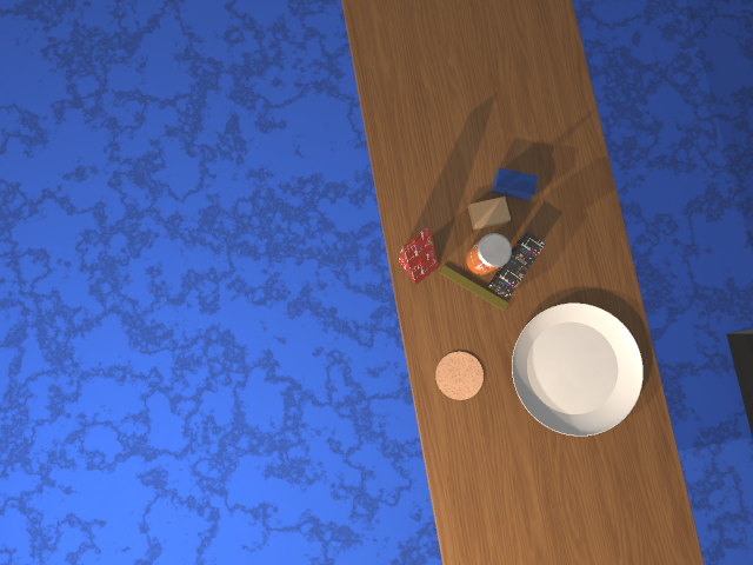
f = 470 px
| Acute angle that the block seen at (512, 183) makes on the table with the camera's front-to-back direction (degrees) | 77 |
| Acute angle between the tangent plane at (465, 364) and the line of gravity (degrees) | 90 |
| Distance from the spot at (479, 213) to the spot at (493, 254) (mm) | 141 |
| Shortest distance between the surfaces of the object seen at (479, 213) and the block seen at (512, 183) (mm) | 10 |
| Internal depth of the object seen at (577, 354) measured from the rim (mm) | 24 |
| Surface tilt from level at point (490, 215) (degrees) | 1 |
